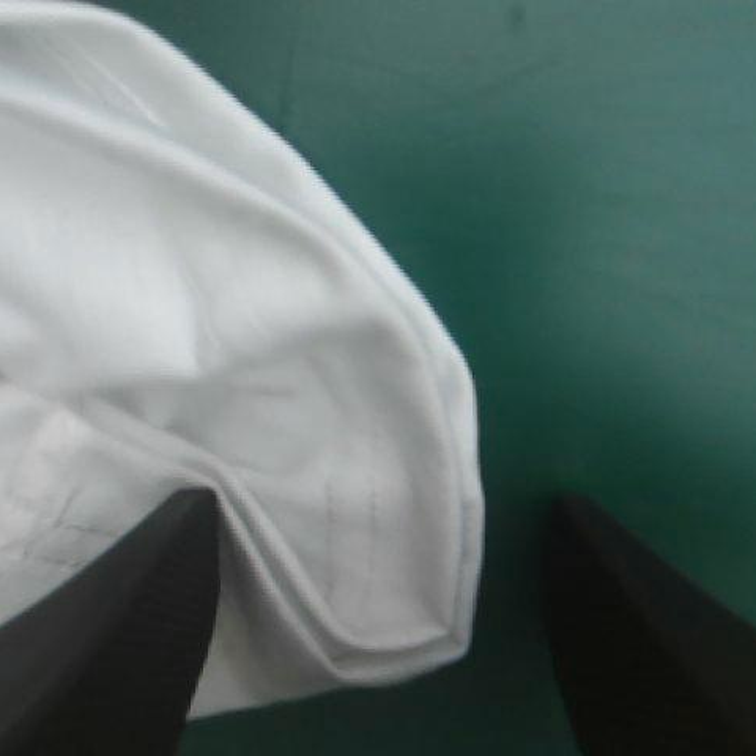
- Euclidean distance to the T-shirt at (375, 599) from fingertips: 0.008m
